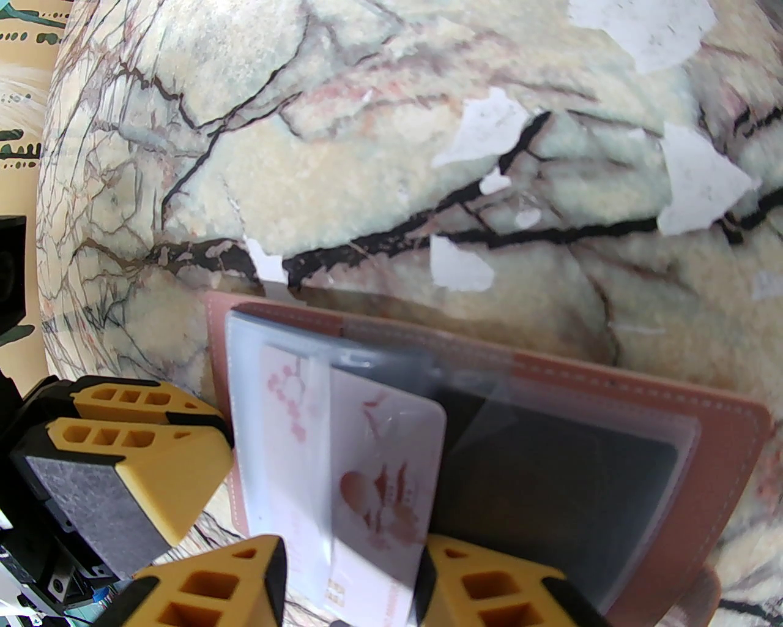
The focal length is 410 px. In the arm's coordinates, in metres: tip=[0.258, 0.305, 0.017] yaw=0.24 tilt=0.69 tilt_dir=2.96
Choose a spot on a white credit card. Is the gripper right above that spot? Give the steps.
White credit card: pixel (385, 465)
Spot straight below the gripper: (367, 518)
Gap right in the picture ~ 0.004 m
Gap up in the picture ~ 0.017 m
Picture right, in the arm's axes = (cos(yaw), sin(yaw)) = (cos(0.24), sin(0.24)) = (0.971, 0.238)
Picture up, in the arm's axes = (-sin(yaw), cos(yaw)) = (-0.238, 0.971)
Move = gap right * picture right + gap up * picture up = 0.004 * (0.971, 0.238) + 0.017 * (-0.238, 0.971) = (0.000, 0.017) m
Target = tip + move = (0.258, 0.305) + (0.000, 0.017) = (0.258, 0.322) m
Distance to move = sqrt(0.000**2 + 0.017**2) = 0.017 m
Lined up (within 0.02 m)? 0.017 < 0.02, so yes
